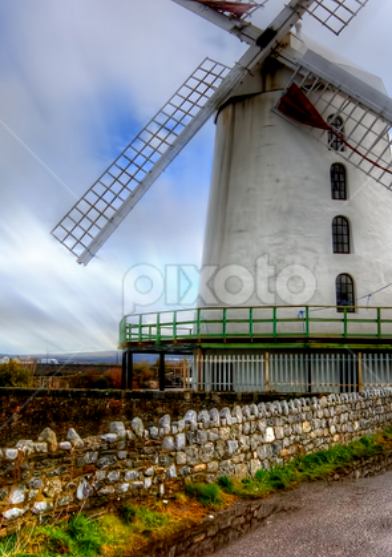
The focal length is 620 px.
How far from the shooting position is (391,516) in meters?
7.31

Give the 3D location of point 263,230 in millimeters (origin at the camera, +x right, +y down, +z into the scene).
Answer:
(1996, -1404, 18156)

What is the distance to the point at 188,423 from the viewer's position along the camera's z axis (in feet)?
27.1

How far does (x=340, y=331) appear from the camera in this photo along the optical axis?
17.2 meters

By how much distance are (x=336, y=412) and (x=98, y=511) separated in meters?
6.72

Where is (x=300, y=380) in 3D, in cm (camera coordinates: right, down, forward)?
(291, 282, 1714)

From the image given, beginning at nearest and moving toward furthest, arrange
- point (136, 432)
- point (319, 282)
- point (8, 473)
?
1. point (8, 473)
2. point (136, 432)
3. point (319, 282)

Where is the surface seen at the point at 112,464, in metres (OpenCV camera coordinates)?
(-0.93, 2.07, 6.98)

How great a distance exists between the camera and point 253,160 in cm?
1880

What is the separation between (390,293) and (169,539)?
43.8ft

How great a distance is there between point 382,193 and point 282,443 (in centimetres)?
1124

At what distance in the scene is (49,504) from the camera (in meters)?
6.15

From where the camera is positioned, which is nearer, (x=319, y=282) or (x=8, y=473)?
(x=8, y=473)

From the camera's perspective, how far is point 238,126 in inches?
771

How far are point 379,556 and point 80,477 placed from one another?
3.07 meters

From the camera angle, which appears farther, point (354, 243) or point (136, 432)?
point (354, 243)

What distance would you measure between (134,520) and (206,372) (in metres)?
11.1

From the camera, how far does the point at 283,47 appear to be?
1912 cm

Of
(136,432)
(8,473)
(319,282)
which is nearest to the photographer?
(8,473)

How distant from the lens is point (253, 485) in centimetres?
892

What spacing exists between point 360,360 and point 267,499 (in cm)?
889

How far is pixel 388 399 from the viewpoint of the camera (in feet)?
49.3

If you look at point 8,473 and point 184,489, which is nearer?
point 8,473
